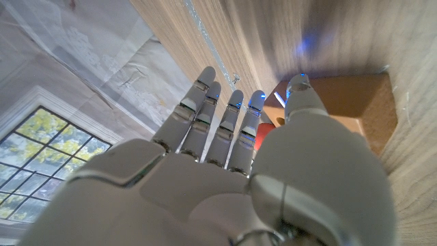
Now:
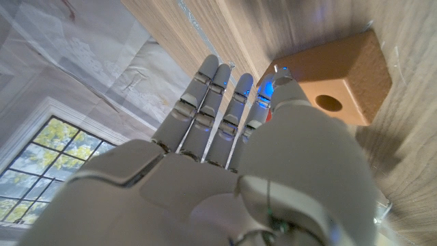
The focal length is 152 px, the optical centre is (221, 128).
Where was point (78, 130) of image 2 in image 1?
[67, 123]
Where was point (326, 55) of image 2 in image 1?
[339, 89]
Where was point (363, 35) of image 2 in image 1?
[378, 77]
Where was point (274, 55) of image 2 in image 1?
[283, 76]
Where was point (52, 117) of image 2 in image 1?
[40, 107]
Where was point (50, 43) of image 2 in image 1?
[45, 30]
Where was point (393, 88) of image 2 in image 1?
[398, 127]
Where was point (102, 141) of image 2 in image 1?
[92, 137]
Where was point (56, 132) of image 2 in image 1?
[42, 123]
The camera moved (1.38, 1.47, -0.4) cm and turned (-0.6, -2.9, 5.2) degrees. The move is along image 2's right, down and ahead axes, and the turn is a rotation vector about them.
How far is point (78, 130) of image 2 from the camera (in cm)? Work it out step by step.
Match in image 1: (67, 123)
Lens distortion: small
Corrected for the turn = (67, 123) rotated by (0.6, 2.9, -5.2) degrees = (82, 135)
Shift in y = 135 - 130 = 5 px, too small to triangulate
Estimated depth: about 38.6 cm
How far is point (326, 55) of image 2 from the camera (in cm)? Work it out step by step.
Match in image 1: (339, 89)
Lens distortion: small, but non-square pixels can throw off triangulation
Estimated depth: about 12.1 cm
